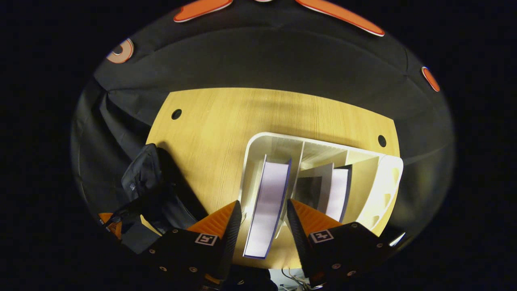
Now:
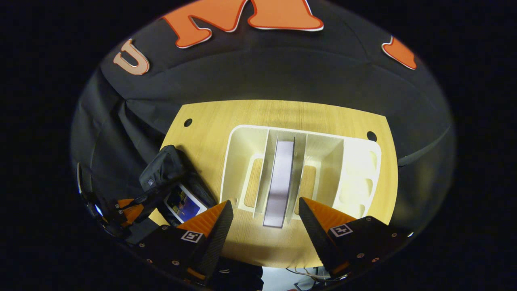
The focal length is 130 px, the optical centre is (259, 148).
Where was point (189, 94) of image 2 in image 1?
[179, 80]
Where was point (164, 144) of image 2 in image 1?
[149, 139]
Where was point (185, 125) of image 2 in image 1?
[173, 117]
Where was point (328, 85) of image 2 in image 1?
[353, 84]
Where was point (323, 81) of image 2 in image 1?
[349, 80]
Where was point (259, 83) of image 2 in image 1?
[273, 71]
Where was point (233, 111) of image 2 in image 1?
[233, 102]
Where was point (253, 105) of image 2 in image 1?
[258, 96]
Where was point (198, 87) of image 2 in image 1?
[191, 72]
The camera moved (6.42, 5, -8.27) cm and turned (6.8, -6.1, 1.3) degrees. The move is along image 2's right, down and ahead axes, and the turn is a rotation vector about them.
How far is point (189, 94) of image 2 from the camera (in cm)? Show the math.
In image 1: (179, 80)
Lens distortion: too large to triangulate
Estimated depth ≈ 49.9 cm
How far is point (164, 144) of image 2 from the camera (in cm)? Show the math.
In image 1: (149, 139)
Lens distortion: too large to triangulate
Estimated depth ≈ 57.5 cm
